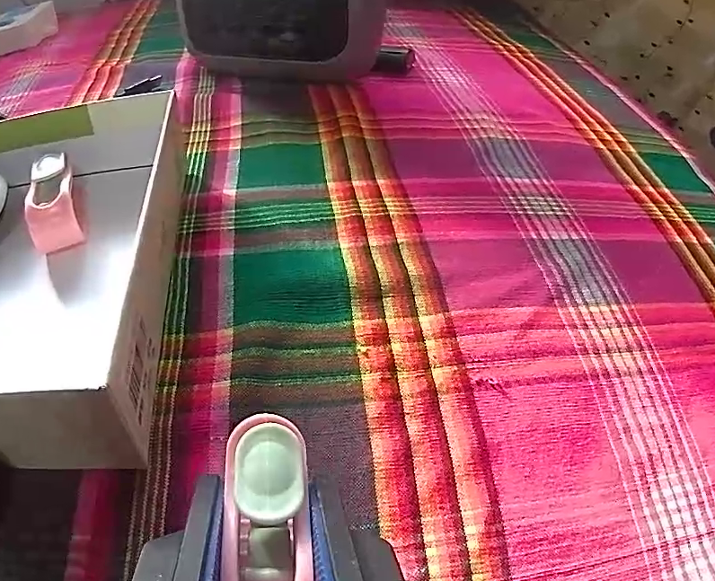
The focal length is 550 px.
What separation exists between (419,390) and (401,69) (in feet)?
0.732

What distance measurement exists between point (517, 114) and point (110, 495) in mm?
263

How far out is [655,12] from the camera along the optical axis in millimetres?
550

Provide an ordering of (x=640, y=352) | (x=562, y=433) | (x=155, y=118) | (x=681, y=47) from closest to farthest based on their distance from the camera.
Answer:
(x=562, y=433), (x=640, y=352), (x=155, y=118), (x=681, y=47)

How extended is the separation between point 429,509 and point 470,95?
0.238 m

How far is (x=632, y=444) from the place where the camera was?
0.462 ft

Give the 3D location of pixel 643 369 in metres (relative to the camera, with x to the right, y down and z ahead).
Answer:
(0.093, 0.022, 0.160)

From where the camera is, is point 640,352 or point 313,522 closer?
point 313,522

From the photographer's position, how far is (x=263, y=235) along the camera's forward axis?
194 mm

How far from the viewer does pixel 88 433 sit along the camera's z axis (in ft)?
0.363

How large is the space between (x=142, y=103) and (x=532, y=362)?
17.1 centimetres

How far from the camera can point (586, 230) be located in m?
0.209

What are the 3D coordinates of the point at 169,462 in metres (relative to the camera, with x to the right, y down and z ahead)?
(-0.047, 0.043, 0.129)

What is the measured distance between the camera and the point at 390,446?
0.137 m

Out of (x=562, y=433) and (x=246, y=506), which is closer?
(x=246, y=506)

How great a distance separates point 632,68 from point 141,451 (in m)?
0.688

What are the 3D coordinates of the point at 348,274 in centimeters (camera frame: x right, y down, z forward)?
(-0.3, -0.5, 18.1)

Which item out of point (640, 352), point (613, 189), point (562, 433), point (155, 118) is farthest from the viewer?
point (613, 189)

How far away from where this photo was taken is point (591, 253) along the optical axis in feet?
0.654

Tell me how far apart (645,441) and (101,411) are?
0.145 metres

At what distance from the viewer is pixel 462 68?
0.327 metres

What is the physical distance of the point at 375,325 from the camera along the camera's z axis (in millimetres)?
166
